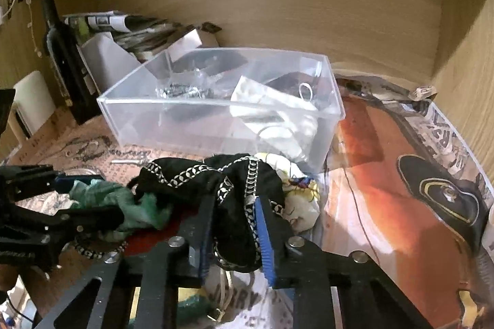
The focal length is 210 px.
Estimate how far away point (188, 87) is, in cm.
28.6
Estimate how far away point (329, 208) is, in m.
0.16
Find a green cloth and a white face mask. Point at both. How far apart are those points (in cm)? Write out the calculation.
Green cloth: pixel (143, 214), depth ≈ 13.8 cm
White face mask: pixel (289, 131), depth ≈ 17.4 cm
Difference across the image ≈ 12.8 cm
Depth difference = 17.4 − 13.8 = 3.6 cm
Total distance = √(difference across the image² + depth difference²) = √(12.8² + 3.6²) = 13.3 cm
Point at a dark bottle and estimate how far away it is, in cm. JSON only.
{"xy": [78, 88], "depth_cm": 30.6}
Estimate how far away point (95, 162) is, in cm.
23.9
